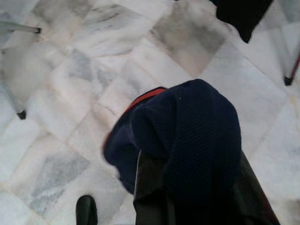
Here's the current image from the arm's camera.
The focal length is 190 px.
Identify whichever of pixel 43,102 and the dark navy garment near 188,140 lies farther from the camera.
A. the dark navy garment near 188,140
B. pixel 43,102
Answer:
B.
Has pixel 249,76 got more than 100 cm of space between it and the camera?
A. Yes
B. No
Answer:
B.
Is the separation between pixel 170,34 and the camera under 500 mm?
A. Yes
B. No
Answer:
B.
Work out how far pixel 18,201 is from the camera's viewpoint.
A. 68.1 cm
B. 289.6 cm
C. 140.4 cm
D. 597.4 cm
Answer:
A.
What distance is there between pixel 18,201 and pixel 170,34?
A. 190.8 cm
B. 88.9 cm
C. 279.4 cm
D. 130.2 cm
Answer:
B.
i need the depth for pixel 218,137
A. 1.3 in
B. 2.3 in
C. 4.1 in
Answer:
B.
